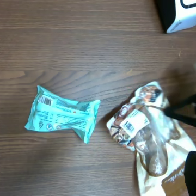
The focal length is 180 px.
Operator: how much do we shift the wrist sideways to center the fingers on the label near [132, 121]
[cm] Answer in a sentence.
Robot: The side offset from the fingertips to the label near [132, 121] works out to 8.8 centimeters right.
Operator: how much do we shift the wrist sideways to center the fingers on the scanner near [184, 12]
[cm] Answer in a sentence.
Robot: The side offset from the fingertips to the scanner near [184, 12] works out to 19.0 centimeters right.
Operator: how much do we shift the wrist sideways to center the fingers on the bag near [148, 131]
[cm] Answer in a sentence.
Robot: The side offset from the fingertips to the bag near [148, 131] works out to 12.4 centimeters right.
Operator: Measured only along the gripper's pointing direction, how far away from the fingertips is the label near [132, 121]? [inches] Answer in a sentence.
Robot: Along the gripper's pointing direction, the label near [132, 121] lies ahead of the fingertips by 9.1 inches.
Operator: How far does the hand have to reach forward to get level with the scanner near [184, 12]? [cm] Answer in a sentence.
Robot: The forward distance from the fingertips along the approach axis to the scanner near [184, 12] is 31.8 centimeters.
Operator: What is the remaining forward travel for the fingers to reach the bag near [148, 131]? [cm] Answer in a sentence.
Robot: The axial distance from the jaws to the bag near [148, 131] is 23.1 centimeters.
